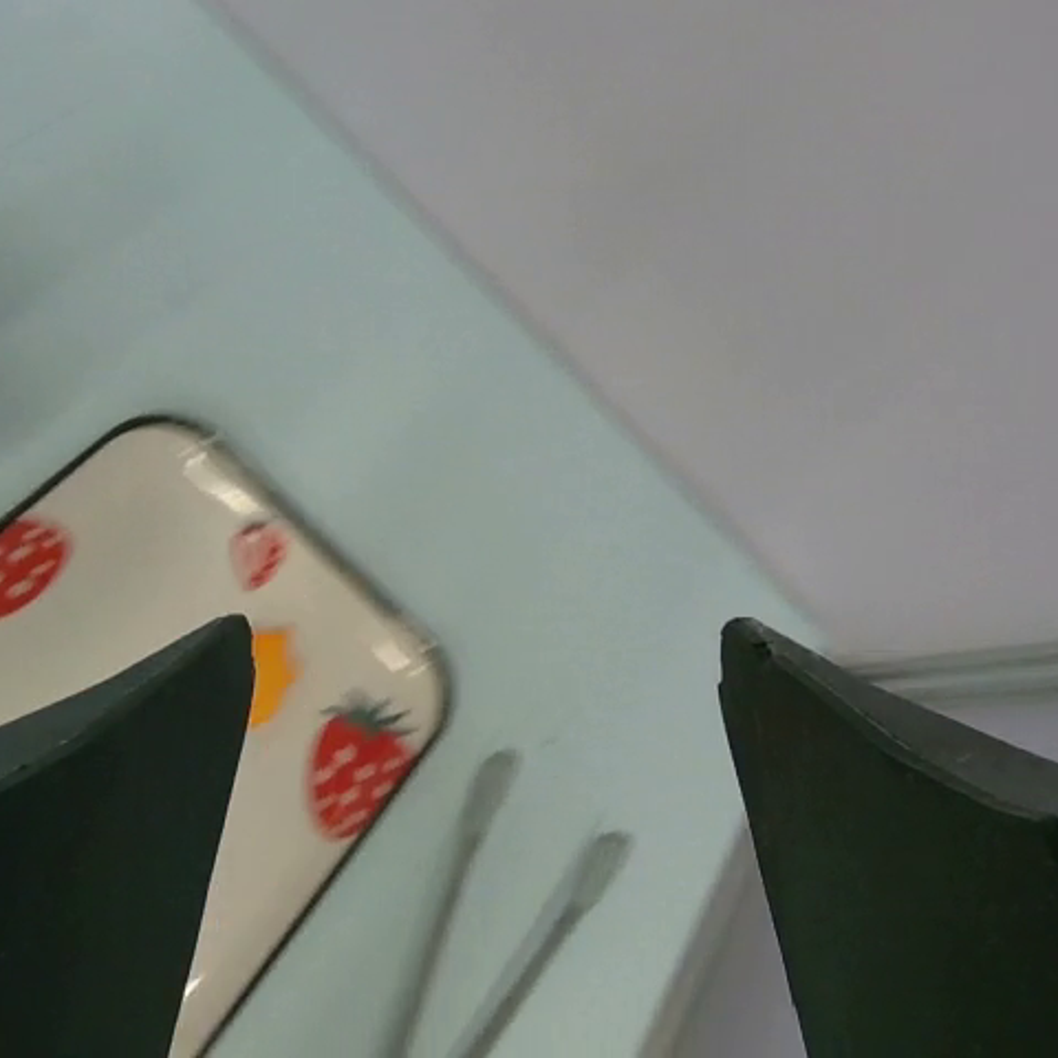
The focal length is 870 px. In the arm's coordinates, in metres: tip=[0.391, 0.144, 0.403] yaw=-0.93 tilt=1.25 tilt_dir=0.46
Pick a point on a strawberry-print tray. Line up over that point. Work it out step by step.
Strawberry-print tray: pixel (155, 538)
Where the gripper would land: (159, 759)
Error right in the picture ≈ -0.017 m
Error up in the picture ≈ 0.123 m
Picture right, in the arm's axes = (cos(yaw), sin(yaw)) = (cos(-0.93), sin(-0.93)) = (0.598, -0.802)
Picture up, in the arm's axes = (-sin(yaw), cos(yaw)) = (0.802, 0.598)
Move = error right · picture right + error up · picture up = -0.017 · (0.598, -0.802) + 0.123 · (0.802, 0.598) = (0.088, 0.087) m
Target = tip + move = (0.391, 0.144) + (0.088, 0.087) = (0.479, 0.231) m
Length of the move = √(0.088² + 0.087²) = 0.124 m
Lined up before the move (within 0.02 m)? 0.124 ≥ 0.02, so no
